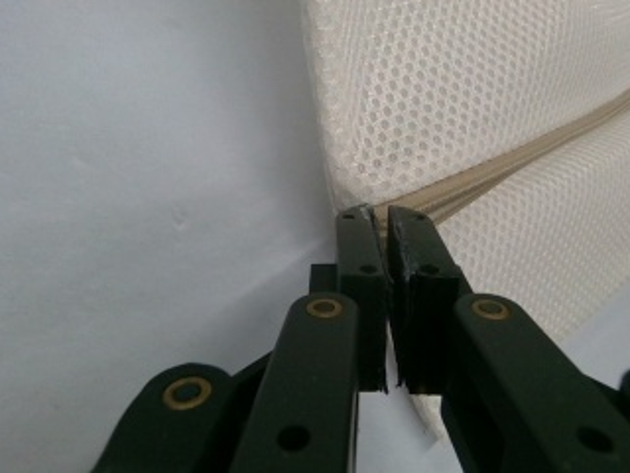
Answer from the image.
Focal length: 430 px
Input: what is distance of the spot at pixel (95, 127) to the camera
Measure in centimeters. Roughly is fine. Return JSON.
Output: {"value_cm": 11}
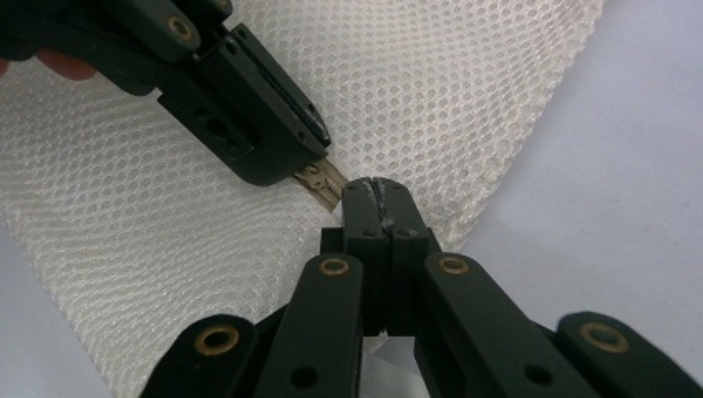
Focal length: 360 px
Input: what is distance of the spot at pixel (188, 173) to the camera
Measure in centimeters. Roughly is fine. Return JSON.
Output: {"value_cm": 11}
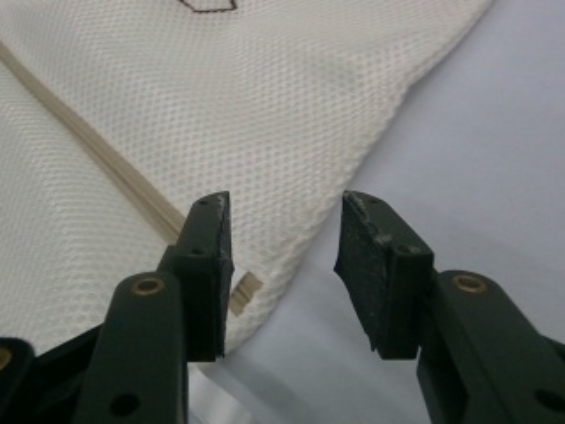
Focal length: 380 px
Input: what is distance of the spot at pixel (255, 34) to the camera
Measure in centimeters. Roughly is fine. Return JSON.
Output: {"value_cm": 21}
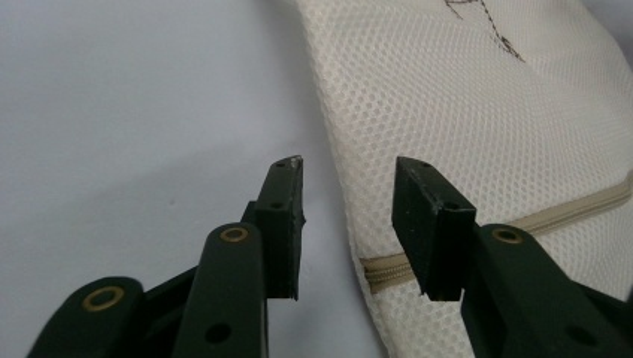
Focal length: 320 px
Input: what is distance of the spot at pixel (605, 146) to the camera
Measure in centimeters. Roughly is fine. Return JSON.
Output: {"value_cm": 24}
